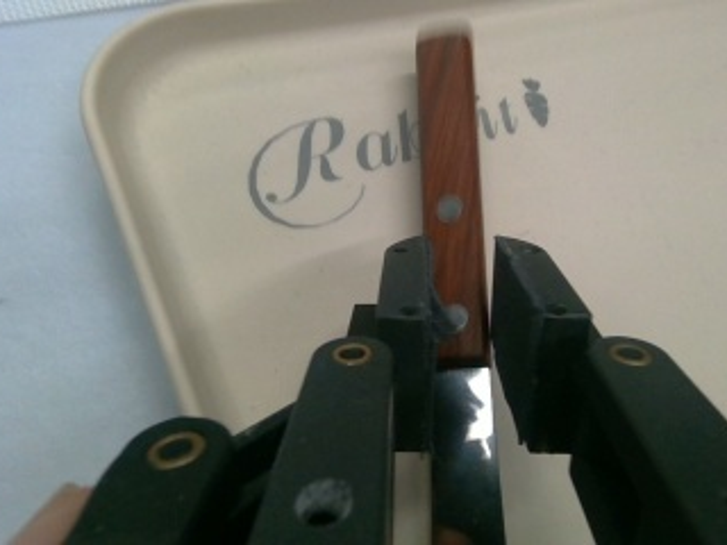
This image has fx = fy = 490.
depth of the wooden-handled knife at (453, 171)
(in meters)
Approximately 0.103 meters.

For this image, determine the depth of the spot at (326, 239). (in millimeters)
Approximately 123 millimeters.

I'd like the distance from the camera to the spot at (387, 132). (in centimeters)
Approximately 14.0 centimeters.

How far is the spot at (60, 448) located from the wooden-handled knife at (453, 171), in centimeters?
Approximately 9.4 centimeters.

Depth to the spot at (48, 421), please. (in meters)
Approximately 0.100 meters.

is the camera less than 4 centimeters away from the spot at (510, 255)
No.

